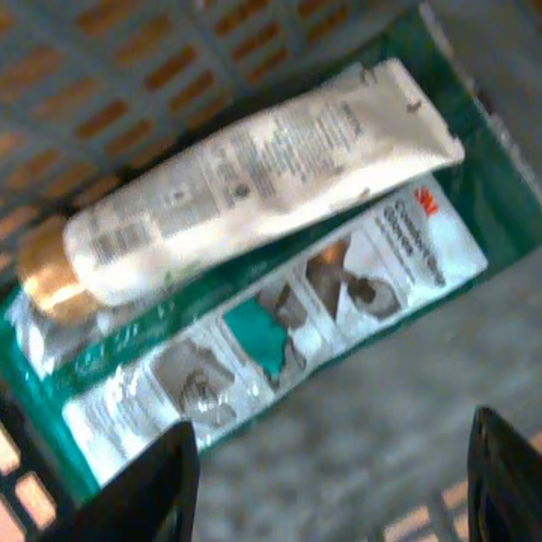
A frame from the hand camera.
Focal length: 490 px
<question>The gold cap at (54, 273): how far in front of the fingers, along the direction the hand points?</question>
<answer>It's 0.132 metres.</answer>
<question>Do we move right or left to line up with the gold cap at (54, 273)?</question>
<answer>Left, no doubt.</answer>
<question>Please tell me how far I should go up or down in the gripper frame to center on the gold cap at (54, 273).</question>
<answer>Move the gripper 0.028 metres down.</answer>
